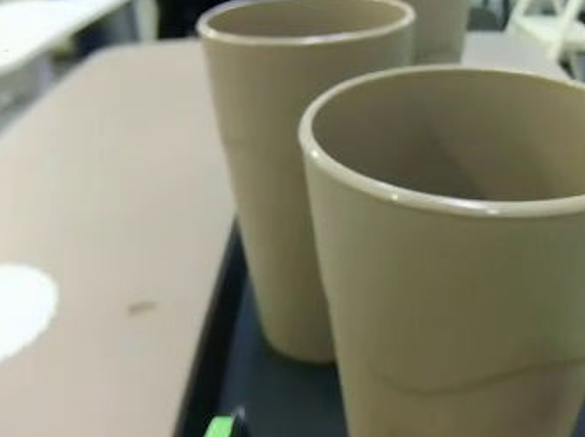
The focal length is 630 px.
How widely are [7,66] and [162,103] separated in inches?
17.66

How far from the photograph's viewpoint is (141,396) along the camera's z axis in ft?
0.97

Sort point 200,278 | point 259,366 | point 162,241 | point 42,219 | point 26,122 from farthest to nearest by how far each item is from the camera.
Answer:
1. point 26,122
2. point 42,219
3. point 162,241
4. point 200,278
5. point 259,366

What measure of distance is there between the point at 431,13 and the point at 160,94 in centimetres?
40.1

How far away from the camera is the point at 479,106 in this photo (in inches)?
7.00

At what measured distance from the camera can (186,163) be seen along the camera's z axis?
0.51 meters

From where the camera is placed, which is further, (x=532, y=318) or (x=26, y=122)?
(x=26, y=122)

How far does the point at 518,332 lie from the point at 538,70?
62.5 centimetres

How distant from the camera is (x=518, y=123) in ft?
0.57

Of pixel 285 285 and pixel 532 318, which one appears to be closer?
pixel 532 318

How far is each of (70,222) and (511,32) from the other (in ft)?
5.72

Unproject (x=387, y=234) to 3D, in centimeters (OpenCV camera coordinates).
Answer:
(1.8, 0.3, 11.8)

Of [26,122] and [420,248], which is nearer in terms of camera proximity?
[420,248]

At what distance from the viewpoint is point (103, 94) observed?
2.262ft

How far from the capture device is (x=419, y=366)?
0.436 feet

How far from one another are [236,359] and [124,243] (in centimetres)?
14.5

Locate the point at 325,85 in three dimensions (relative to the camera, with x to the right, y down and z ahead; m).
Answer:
(0.011, -0.047, 0.222)

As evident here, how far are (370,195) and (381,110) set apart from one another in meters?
0.07

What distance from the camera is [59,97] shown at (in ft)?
2.27

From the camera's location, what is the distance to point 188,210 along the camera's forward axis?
447mm

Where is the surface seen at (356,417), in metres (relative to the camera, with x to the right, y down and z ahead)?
(0.017, 0.055, 0.169)

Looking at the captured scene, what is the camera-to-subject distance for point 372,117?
0.574 feet

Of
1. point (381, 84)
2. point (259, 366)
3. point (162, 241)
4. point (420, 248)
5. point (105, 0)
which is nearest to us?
point (420, 248)
